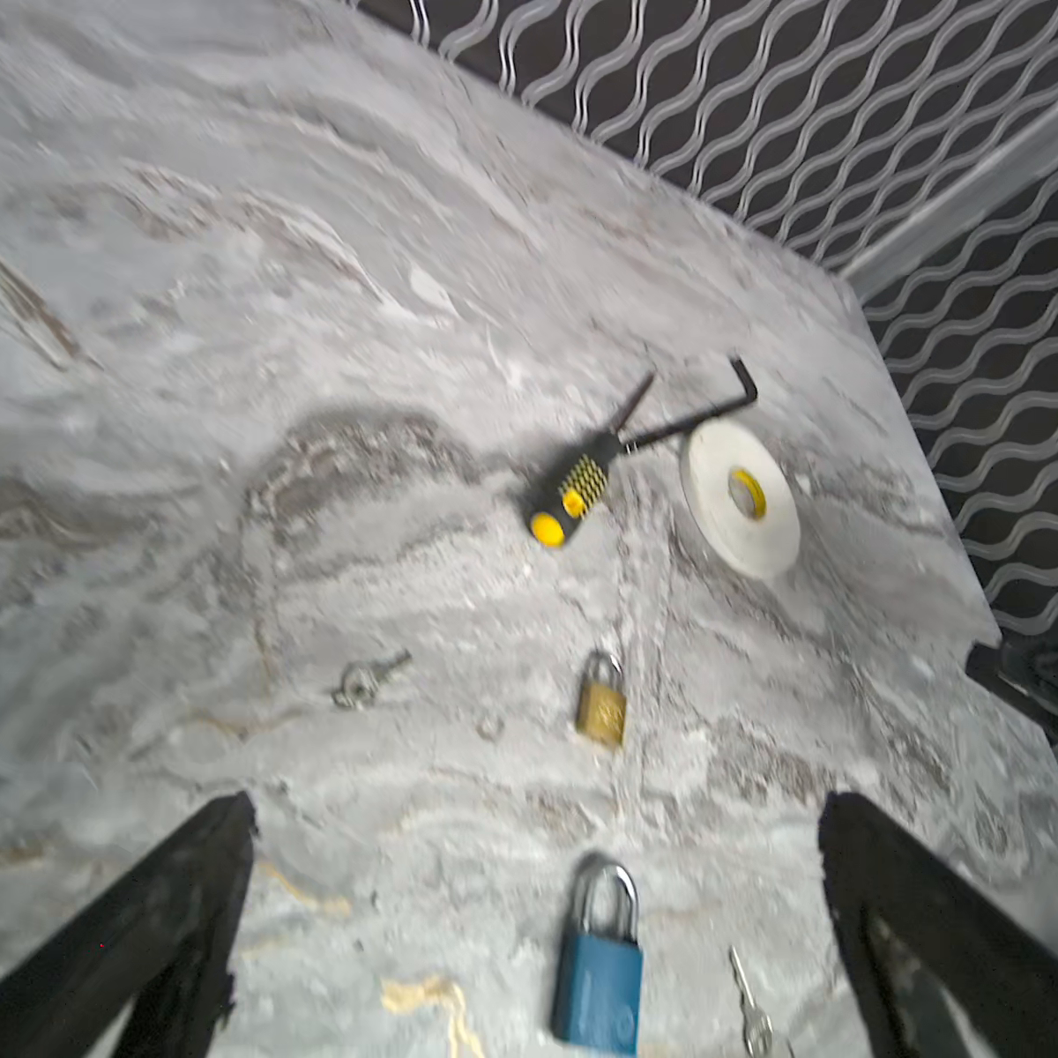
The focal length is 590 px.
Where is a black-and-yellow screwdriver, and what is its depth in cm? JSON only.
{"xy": [564, 497], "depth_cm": 31.4}
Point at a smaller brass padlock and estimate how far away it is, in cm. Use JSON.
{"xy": [599, 725], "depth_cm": 29.4}
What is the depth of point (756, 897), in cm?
31.9
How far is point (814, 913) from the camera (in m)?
0.34
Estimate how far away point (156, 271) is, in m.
0.26
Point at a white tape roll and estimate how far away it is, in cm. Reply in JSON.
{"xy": [741, 501], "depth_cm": 44.9}
